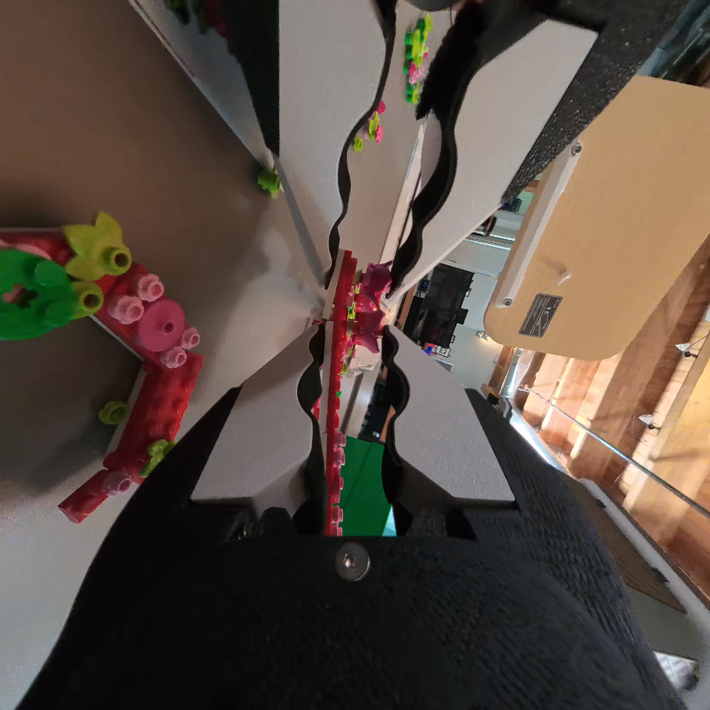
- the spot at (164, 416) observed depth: 10.4 cm.
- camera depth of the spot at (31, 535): 8.7 cm.
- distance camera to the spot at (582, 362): 489.0 cm.
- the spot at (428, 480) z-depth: 6.7 cm.
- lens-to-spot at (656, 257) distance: 41.4 cm.
